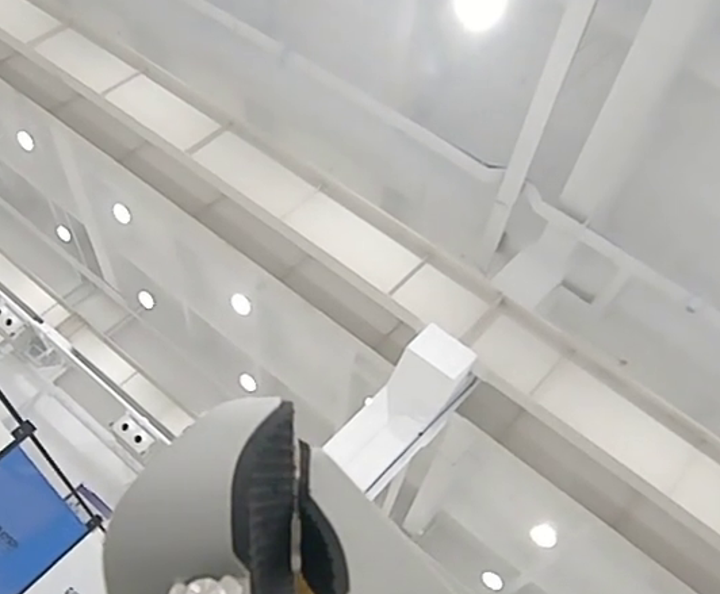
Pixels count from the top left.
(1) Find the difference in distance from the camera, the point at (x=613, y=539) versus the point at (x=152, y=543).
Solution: About 467 centimeters.
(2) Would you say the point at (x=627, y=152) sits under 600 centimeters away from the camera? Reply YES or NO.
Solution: YES
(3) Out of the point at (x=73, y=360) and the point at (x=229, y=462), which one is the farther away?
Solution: the point at (x=73, y=360)
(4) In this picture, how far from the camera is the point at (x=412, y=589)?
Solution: Around 10 centimeters.
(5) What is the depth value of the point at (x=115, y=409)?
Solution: The camera is 655 centimeters from the point at (x=115, y=409).
